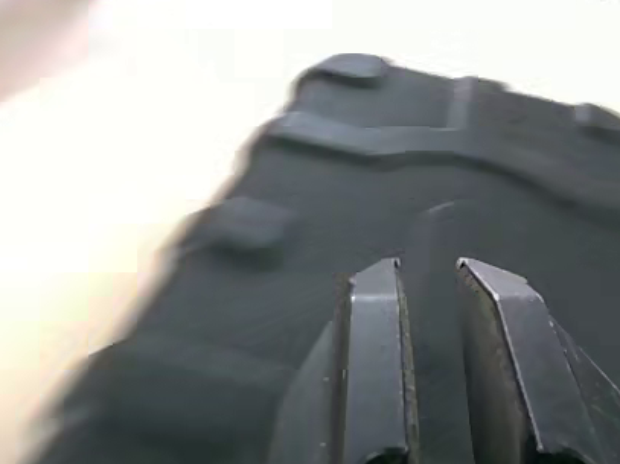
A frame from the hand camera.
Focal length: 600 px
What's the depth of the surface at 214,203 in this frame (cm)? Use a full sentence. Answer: The surface at 214,203 lies at roughly 19.1 centimeters from the camera.
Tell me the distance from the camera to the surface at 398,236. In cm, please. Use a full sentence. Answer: The surface at 398,236 appears at a camera distance of 17.8 centimeters.
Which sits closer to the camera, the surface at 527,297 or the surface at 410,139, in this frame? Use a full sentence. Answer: Of the surface at 527,297 and the surface at 410,139, nearest the camera position is the surface at 527,297.
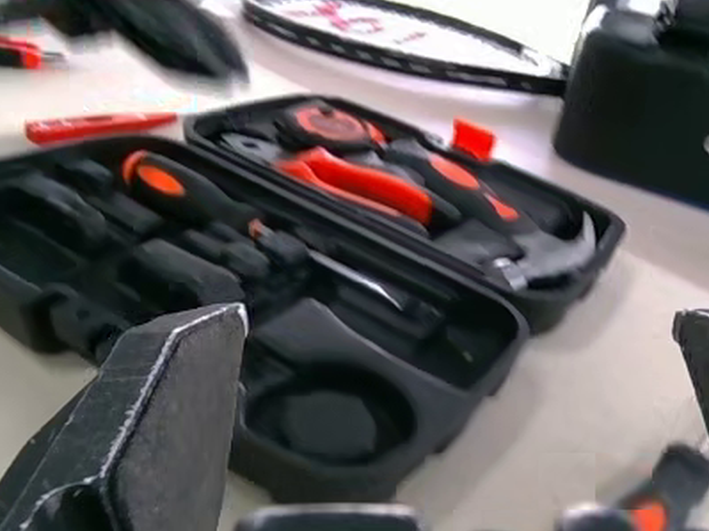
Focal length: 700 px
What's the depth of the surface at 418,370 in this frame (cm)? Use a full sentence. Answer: The surface at 418,370 lies at roughly 24.9 centimeters from the camera.
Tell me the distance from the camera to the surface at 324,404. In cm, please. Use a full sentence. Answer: The surface at 324,404 appears at a camera distance of 23.6 centimeters.
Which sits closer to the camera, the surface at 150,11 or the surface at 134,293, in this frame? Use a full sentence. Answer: Of the surface at 150,11 and the surface at 134,293, nearest the camera position is the surface at 134,293.
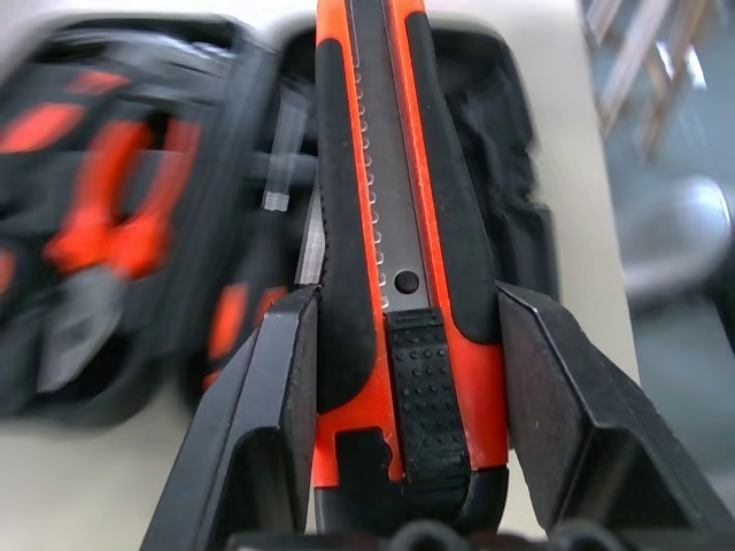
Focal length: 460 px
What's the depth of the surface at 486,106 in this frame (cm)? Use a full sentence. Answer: The surface at 486,106 lies at roughly 23.4 centimeters from the camera.
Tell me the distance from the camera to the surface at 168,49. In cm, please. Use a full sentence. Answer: The surface at 168,49 appears at a camera distance of 24.1 centimeters.
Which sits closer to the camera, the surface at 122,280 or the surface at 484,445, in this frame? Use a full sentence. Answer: Of the surface at 122,280 and the surface at 484,445, nearest the camera position is the surface at 484,445.
